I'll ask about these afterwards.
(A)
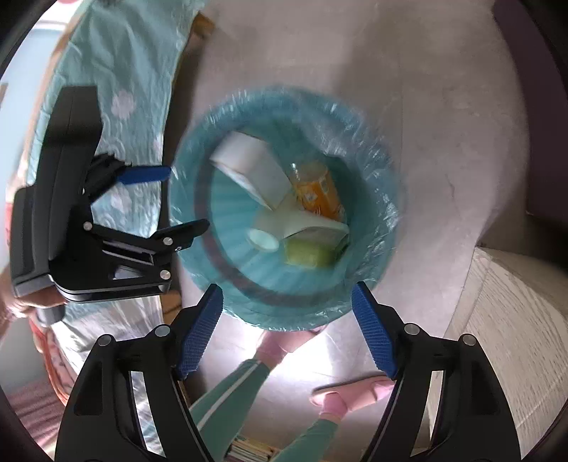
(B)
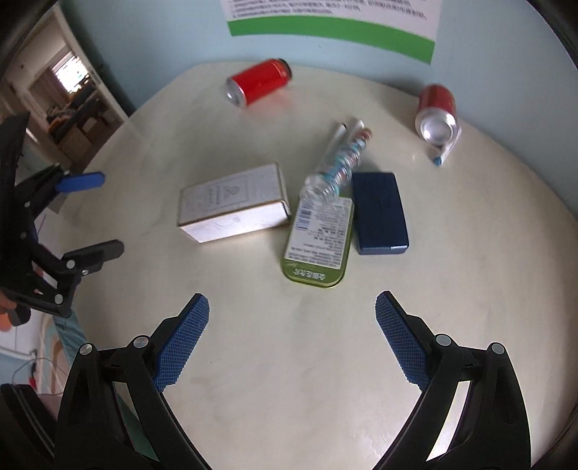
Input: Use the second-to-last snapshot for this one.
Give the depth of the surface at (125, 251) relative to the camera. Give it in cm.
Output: 10.4 centimetres
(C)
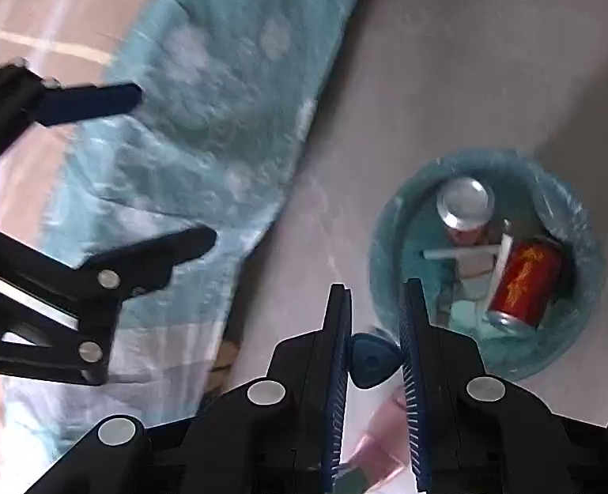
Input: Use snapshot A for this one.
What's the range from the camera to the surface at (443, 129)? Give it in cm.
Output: 30.5 centimetres
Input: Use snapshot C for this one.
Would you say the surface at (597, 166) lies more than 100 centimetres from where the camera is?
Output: no
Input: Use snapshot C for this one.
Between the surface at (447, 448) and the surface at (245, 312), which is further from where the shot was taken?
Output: the surface at (245, 312)
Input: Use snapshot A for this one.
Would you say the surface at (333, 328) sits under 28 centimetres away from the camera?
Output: no
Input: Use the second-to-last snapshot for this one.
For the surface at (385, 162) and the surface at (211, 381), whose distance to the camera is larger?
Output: the surface at (385, 162)
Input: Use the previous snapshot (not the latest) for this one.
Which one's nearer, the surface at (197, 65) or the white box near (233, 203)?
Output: the white box near (233, 203)
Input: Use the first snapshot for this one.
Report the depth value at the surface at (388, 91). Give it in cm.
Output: 32.7 centimetres
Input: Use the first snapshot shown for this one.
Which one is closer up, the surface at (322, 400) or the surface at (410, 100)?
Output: the surface at (410, 100)
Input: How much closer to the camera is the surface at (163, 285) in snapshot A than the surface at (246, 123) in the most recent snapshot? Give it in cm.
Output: 54.0 centimetres
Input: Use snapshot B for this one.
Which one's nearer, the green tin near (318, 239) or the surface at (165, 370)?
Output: the surface at (165, 370)
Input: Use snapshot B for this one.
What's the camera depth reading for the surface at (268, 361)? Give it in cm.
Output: 17.9 centimetres
